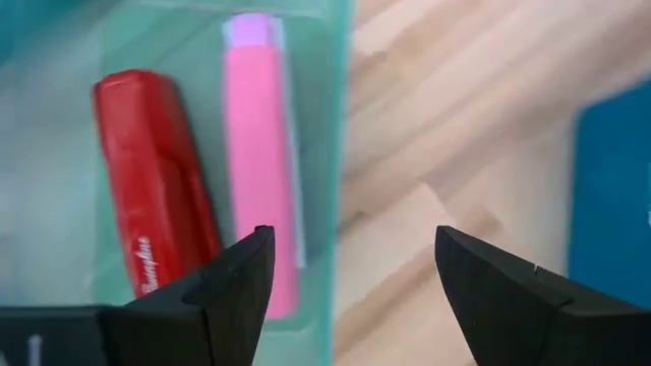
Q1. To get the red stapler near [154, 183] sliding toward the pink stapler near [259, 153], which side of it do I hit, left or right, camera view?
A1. left

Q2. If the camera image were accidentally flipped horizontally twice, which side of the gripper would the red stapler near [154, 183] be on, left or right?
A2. left

